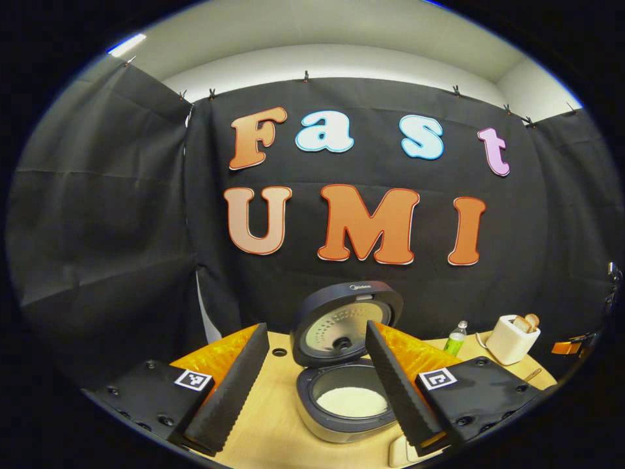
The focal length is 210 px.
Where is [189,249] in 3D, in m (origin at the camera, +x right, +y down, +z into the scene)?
(-0.625, 0.082, 0.921)

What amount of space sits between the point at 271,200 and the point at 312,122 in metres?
0.431

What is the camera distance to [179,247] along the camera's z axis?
850mm

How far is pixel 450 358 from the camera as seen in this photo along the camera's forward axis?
0.075 meters

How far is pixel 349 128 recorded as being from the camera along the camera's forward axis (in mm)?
757

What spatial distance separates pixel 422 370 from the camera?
7.2cm

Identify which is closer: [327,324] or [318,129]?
[327,324]

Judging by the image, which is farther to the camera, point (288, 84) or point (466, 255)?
point (288, 84)

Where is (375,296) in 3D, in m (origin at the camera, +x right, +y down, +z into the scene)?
(0.114, 0.126, 0.346)

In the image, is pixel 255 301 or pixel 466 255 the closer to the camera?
pixel 466 255

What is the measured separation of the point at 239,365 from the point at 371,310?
14.02 inches

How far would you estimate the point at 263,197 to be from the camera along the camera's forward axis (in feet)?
2.772

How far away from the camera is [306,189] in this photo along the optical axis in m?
0.804

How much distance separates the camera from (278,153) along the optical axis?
815 mm

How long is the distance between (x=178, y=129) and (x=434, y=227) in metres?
1.348

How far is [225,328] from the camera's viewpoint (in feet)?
3.330

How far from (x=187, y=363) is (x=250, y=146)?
37.45 inches
